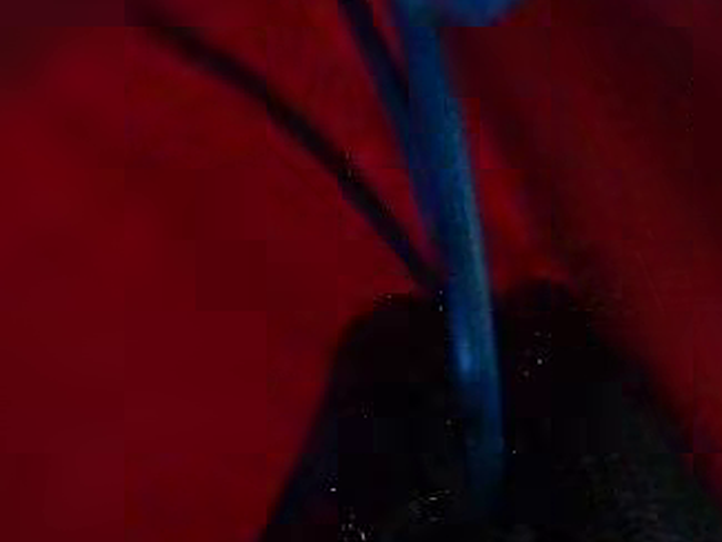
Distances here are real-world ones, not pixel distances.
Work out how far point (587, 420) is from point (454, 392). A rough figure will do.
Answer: I'd say 1 cm.
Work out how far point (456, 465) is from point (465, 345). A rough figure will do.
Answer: I'd say 1 cm.
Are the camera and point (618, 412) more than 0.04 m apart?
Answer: yes
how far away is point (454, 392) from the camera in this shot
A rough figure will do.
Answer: Maybe 7 cm.
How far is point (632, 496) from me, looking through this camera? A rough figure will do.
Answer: Its depth is about 6 cm.
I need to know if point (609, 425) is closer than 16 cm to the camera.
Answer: yes
